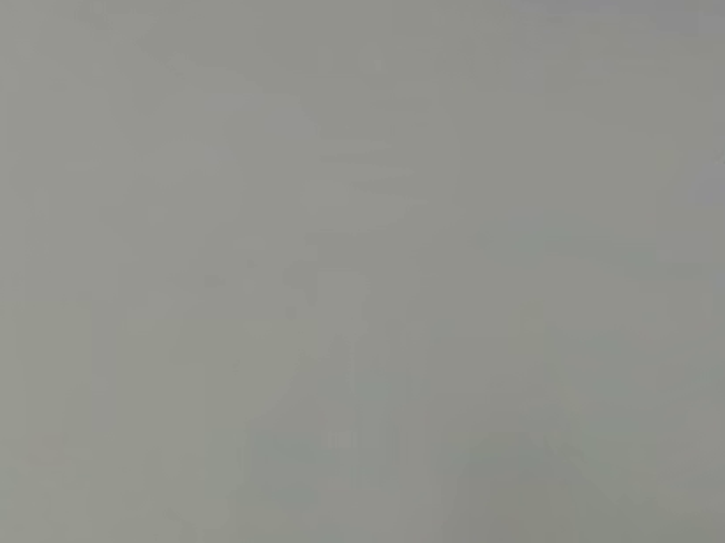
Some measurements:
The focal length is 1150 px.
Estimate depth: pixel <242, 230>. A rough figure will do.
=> 0.32 m
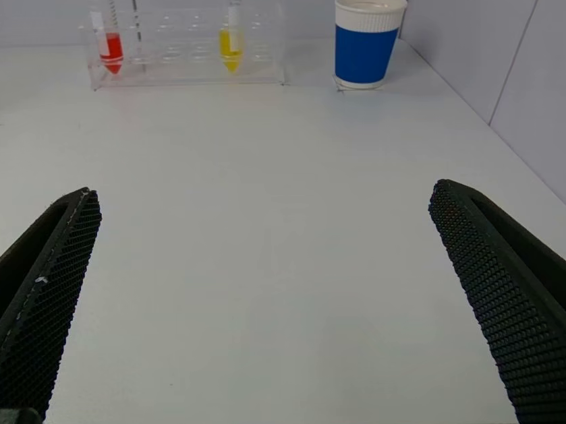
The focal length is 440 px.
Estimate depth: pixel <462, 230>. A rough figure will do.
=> 0.11 m
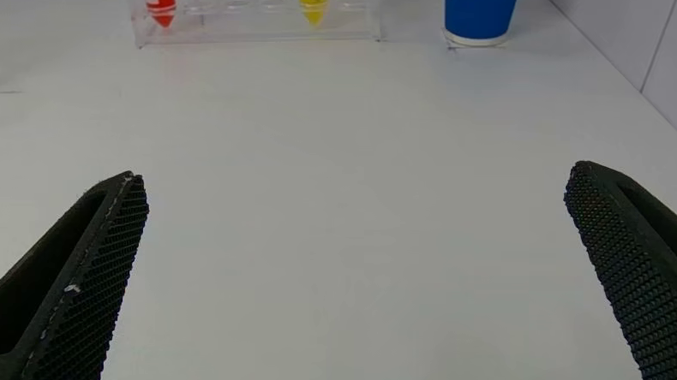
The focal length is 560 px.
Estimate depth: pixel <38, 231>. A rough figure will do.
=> 0.32 m
